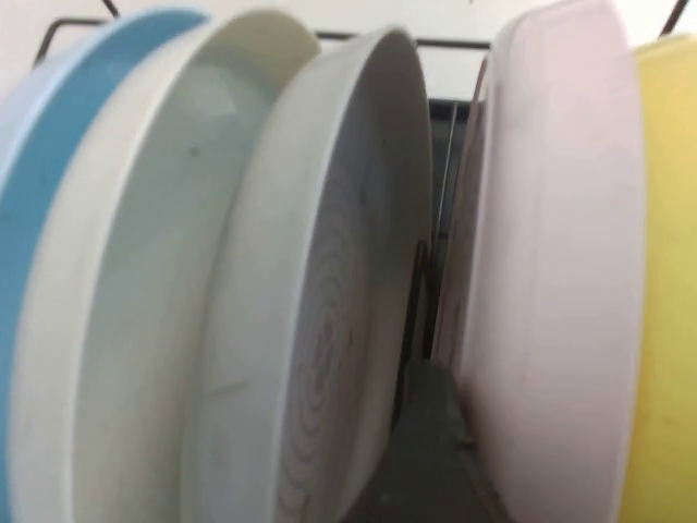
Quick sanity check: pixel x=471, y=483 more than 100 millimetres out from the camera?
No.
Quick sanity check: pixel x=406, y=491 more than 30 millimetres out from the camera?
Yes.
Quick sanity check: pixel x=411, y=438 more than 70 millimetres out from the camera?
Yes.
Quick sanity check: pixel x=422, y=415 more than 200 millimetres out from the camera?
No.
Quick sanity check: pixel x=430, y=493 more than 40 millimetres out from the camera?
Yes.
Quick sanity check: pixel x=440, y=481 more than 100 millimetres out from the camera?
No.
